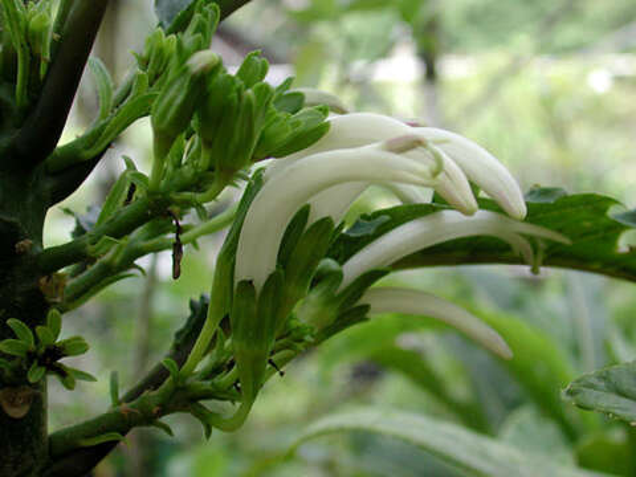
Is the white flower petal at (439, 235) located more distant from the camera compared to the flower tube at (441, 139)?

yes

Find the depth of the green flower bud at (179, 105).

around 20.8 cm

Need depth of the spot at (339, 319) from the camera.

around 25.5 cm

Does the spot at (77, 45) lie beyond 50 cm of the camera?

no

